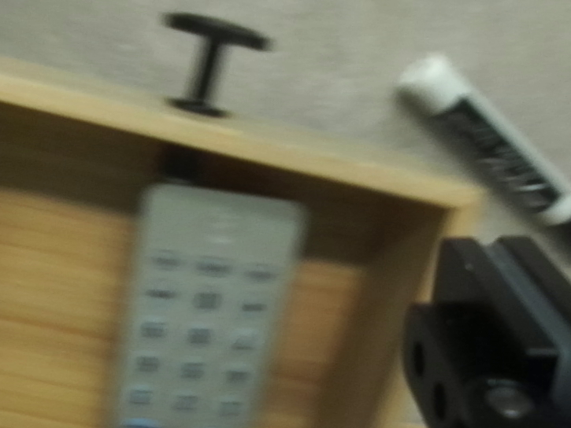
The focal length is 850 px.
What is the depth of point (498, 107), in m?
0.359
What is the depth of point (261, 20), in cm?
34.6
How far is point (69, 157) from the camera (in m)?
0.275
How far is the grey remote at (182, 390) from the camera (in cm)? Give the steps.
True size ~ 4.6 cm
Edges: (116, 380), (256, 402)
Size in the image = sqrt((256 - 116)**2 + (402 - 380)**2) = 142 px
Distance = focal length * true size / size in the image = 850 * 4.6 / 142 = 27.5 cm
